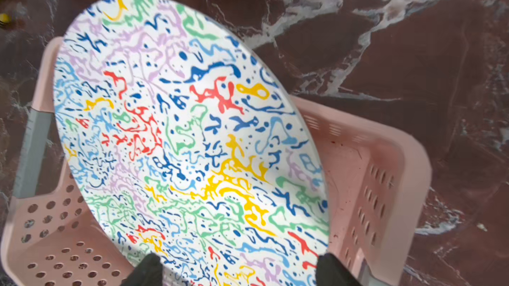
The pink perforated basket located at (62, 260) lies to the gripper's left.
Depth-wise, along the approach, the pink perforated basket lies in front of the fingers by 9.8 cm.
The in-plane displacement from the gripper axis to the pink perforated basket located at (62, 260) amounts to 17.9 cm to the left and 13.2 cm down.
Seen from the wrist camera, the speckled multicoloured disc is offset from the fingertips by 3.2 cm to the left.
